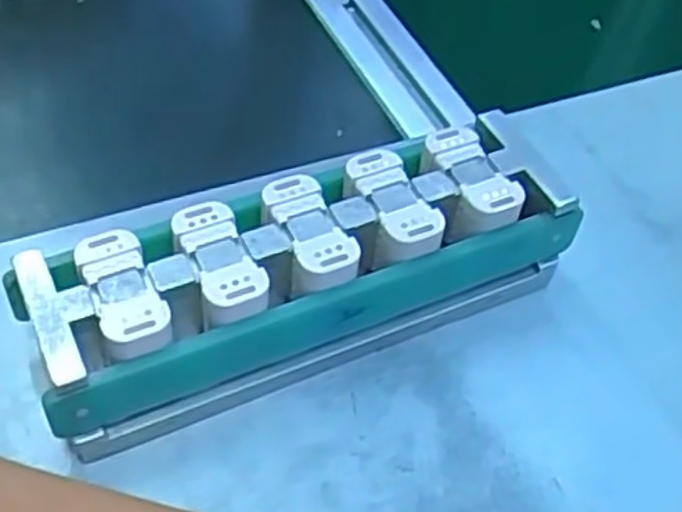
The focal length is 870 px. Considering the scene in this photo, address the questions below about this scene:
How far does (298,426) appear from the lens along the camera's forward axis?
0.297 metres

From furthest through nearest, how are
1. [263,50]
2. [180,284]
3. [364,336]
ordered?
[263,50] → [364,336] → [180,284]

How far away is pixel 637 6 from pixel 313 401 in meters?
0.625

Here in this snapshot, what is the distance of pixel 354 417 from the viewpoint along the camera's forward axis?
0.981 ft

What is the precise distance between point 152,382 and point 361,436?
2.91 inches

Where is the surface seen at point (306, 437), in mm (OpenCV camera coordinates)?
(-12, 62, 294)

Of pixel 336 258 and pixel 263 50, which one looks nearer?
pixel 336 258

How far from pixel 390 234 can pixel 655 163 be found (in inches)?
6.36

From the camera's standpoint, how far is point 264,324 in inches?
10.96

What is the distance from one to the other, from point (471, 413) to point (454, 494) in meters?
0.032

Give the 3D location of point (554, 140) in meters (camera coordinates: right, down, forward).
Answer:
(0.097, -0.053, 0.398)

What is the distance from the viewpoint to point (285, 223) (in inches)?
11.64

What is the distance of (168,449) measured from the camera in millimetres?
291

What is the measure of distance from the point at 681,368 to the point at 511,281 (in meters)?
0.070

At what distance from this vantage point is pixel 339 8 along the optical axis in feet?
1.682

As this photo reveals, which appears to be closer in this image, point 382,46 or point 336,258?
point 336,258

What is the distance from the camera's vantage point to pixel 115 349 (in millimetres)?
259

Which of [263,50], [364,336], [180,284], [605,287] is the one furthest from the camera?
[263,50]

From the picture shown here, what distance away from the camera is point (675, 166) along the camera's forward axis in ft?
1.300

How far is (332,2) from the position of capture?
1.690 feet

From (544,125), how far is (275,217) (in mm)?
170

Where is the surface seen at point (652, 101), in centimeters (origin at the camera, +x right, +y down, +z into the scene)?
(15.0, -7.4, 42.3)
